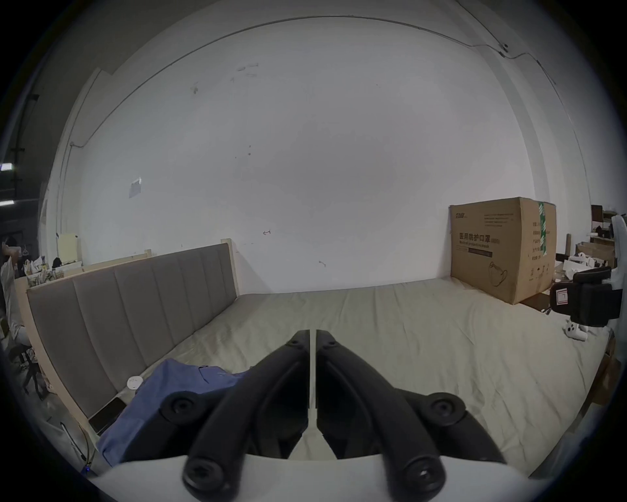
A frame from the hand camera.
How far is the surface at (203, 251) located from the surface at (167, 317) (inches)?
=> roughly 15.5 in
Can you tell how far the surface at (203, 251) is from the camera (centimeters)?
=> roughly 83.3 cm
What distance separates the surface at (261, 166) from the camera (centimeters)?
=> roughly 108.8 cm
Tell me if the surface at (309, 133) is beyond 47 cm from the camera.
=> yes
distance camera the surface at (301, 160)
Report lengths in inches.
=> roughly 42.1 in
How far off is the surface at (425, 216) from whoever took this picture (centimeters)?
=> roughly 106.3 cm
